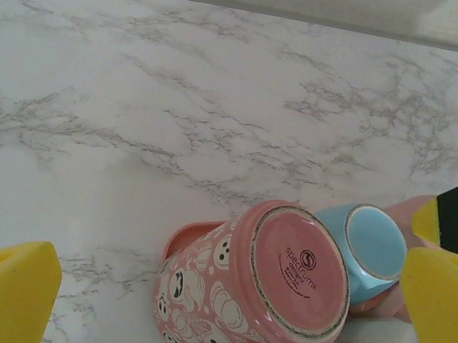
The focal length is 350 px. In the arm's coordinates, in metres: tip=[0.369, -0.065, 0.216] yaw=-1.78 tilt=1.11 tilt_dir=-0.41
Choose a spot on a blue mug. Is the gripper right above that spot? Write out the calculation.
Blue mug: at (367, 237)
Where the gripper would land: (130, 327)
Offset right in the picture: about 0.146 m
Offset up in the picture: about 0.058 m
Picture right, in the arm's axes = (cos(yaw), sin(yaw)) = (cos(-1.78), sin(-1.78)) = (-0.208, -0.978)
Picture up, in the arm's axes = (-sin(yaw), cos(yaw)) = (0.978, -0.208)
Move = offset right * picture right + offset up * picture up = 0.146 * (-0.208, -0.978) + 0.058 * (0.978, -0.208) = (0.026, -0.155) m
New position = tip + move = (0.369, -0.065) + (0.026, -0.155) = (0.395, -0.220) m
Length of the move = sqrt(0.026^2 + (-0.155)^2) = 0.157 m
Lined up (within 0.02 m)? 0.157 >= 0.02, so no
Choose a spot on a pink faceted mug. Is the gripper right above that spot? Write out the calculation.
Pink faceted mug: at (257, 289)
Where the gripper would land: (130, 327)
Offset right in the picture: about 0.044 m
Offset up in the picture: about 0.009 m
Picture right, in the arm's axes = (cos(yaw), sin(yaw)) = (cos(-1.78), sin(-1.78)) = (-0.208, -0.978)
Picture up, in the arm's axes = (-sin(yaw), cos(yaw)) = (0.978, -0.208)
Move = offset right * picture right + offset up * picture up = 0.044 * (-0.208, -0.978) + 0.009 * (0.978, -0.208) = (0.000, -0.045) m
New position = tip + move = (0.369, -0.065) + (0.000, -0.045) = (0.369, -0.110) m
Length of the move = sqrt(0.000^2 + (-0.045)^2) = 0.045 m
Lined up (within 0.02 m)? 0.045 >= 0.02, so no
